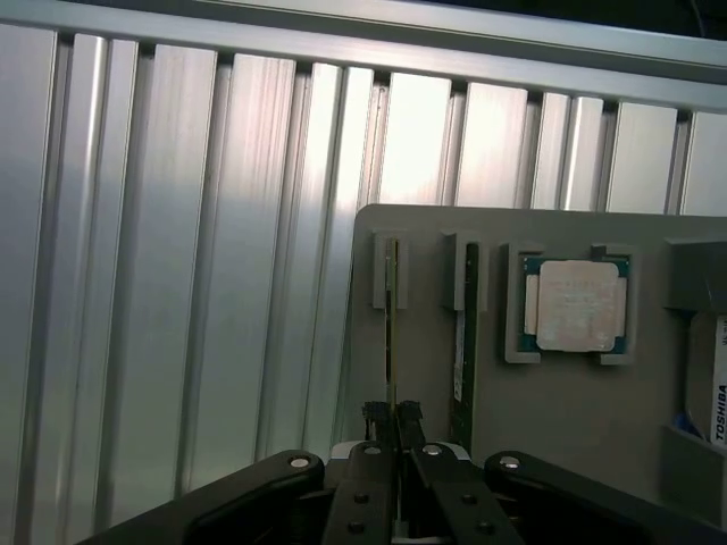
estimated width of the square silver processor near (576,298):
4.8 cm.
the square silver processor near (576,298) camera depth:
21.2 cm.
